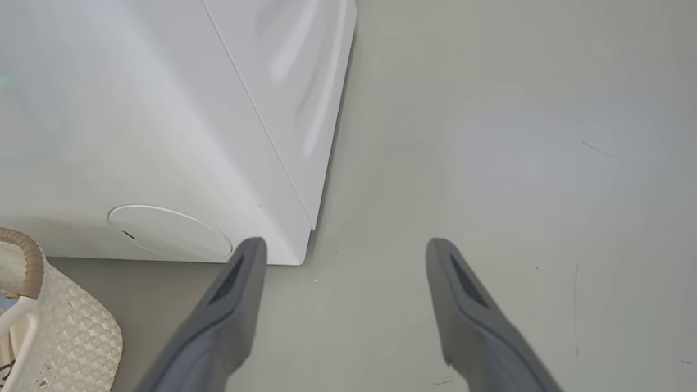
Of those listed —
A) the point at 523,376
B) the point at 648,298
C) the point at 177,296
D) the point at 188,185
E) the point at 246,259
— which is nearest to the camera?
the point at 523,376

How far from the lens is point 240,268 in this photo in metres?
0.088

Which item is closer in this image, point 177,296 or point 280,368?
point 280,368

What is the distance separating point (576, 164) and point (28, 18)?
1.442 ft

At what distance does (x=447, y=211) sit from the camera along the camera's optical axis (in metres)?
0.399

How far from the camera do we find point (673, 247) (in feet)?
1.108

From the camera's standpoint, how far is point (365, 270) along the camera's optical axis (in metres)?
0.381

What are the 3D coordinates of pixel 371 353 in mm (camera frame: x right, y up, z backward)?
(18, -131, -336)

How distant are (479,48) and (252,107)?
37.1 cm

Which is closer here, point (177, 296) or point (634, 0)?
point (177, 296)

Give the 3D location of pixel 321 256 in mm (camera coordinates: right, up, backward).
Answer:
(-27, -60, -399)

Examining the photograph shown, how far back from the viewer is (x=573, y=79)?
463 millimetres

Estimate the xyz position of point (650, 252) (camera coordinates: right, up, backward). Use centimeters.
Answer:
(25.1, -4.7, -33.9)

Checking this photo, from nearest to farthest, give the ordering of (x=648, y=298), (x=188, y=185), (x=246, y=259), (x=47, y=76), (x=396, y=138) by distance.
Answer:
1. (x=246, y=259)
2. (x=47, y=76)
3. (x=188, y=185)
4. (x=648, y=298)
5. (x=396, y=138)

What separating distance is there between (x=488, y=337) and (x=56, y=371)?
349 mm

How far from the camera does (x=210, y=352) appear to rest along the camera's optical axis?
2.74 inches

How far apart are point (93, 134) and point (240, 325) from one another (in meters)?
0.221

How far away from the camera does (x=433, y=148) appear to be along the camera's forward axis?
0.448 meters

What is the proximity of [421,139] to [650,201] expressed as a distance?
22.1 cm

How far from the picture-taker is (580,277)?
33.8 centimetres

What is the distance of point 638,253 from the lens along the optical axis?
1.117ft

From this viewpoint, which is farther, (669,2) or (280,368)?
(669,2)

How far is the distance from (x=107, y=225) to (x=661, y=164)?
0.520 meters
